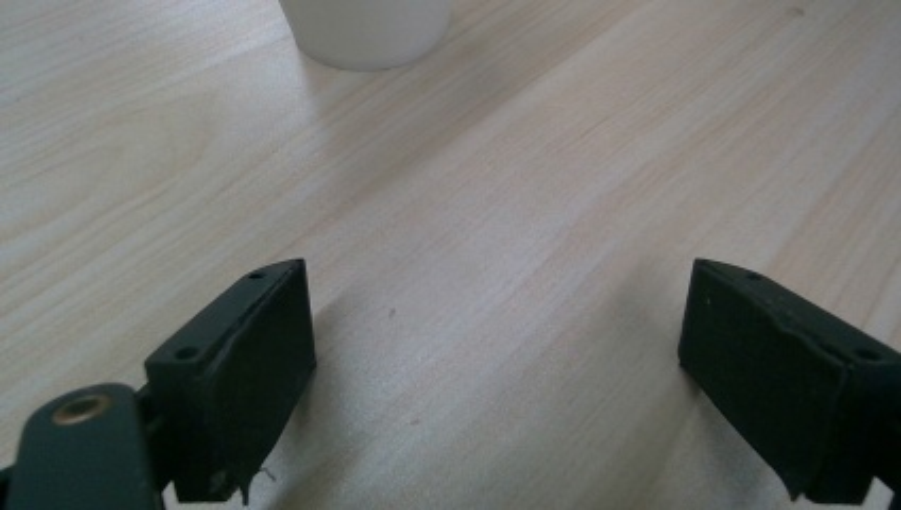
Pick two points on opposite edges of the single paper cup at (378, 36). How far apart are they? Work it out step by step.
Actual span ≈ 5.4 cm
Edges: (294, 36), (443, 36)
Apparent span = 443 - 294 = 149 px
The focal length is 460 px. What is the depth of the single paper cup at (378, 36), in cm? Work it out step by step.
Distance from the camera = focal length × actual span / apparent span = 460 × 5.4 / 149 = 16.7 cm
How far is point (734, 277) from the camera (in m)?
0.081
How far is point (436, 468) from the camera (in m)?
0.094
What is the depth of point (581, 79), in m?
0.158
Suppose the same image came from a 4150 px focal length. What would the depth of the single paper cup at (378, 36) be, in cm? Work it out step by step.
Distance from the camera = focal length × actual span / apparent span = 4150 × 5.4 / 149 = 150.4 cm
